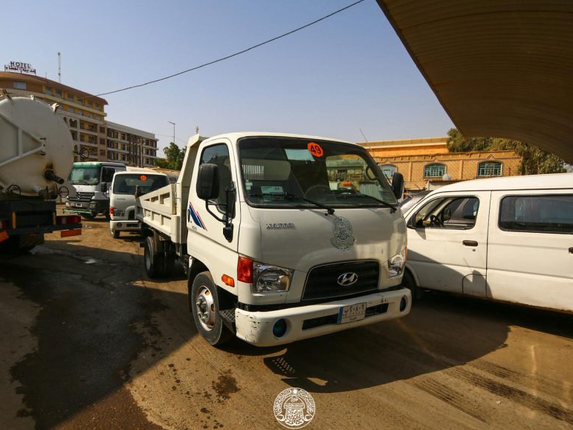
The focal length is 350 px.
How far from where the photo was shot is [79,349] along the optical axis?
3932mm

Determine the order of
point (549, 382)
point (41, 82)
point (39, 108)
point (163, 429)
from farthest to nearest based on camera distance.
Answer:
point (41, 82) > point (39, 108) > point (549, 382) > point (163, 429)

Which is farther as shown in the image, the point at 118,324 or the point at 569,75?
the point at 569,75

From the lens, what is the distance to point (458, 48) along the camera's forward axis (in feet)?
23.9

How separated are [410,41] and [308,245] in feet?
20.2

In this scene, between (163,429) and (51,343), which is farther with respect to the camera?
(51,343)

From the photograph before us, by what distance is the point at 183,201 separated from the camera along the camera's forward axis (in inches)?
193

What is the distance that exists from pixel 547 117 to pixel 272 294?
11525 millimetres

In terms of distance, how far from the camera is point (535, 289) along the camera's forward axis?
4320 mm

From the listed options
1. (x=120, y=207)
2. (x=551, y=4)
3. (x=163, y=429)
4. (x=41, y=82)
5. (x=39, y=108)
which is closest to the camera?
(x=163, y=429)

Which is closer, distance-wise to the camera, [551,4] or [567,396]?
[567,396]

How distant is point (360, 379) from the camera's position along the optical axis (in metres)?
3.32

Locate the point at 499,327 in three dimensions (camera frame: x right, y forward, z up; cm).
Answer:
(283, 464, -150)

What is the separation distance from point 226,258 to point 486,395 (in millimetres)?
2622

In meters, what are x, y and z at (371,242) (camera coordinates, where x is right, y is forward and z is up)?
(0.83, 3.39, -0.27)

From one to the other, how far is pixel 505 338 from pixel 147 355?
166 inches

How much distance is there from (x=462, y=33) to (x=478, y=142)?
3971 cm

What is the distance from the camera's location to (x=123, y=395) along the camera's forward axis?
121 inches

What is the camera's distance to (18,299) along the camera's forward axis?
5.51 m

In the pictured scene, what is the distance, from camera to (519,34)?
627cm

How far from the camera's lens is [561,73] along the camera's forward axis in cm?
736

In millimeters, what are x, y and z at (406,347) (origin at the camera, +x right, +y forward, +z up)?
(1369, 3980, -1507)

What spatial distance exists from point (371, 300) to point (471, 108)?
10.3 metres
